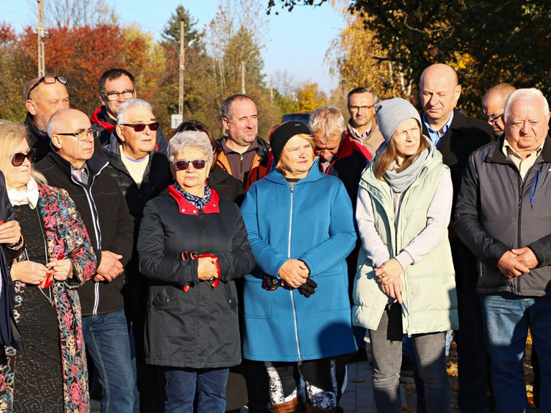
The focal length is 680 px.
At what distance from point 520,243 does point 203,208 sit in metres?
2.07

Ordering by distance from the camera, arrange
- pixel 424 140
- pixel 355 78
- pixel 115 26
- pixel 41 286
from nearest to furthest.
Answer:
pixel 41 286
pixel 424 140
pixel 355 78
pixel 115 26

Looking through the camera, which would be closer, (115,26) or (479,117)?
(479,117)

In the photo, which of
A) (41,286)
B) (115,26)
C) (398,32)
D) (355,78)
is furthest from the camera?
(115,26)

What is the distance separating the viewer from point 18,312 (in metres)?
3.90

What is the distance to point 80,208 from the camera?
14.7 ft

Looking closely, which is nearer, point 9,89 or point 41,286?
point 41,286

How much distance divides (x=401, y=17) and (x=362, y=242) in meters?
11.9

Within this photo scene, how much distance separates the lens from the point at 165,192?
457 cm

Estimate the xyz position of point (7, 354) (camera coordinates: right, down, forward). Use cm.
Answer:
(-152, 84, 384)

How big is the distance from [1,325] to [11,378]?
39cm

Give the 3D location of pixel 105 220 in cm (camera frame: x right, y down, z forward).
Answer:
(-116, 10, 464)

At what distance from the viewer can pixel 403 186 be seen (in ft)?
14.9

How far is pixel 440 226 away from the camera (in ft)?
14.6

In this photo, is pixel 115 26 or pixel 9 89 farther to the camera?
pixel 115 26

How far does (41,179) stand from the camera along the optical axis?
4.18 m

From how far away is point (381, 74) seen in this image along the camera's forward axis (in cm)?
3226

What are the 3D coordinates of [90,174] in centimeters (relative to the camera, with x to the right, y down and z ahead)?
(-127, -22, 462)

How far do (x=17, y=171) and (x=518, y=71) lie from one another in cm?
1211

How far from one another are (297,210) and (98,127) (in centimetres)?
230

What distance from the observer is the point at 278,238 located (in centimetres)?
473

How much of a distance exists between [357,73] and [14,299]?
96.5ft

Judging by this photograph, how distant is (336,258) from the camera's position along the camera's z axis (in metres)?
4.60
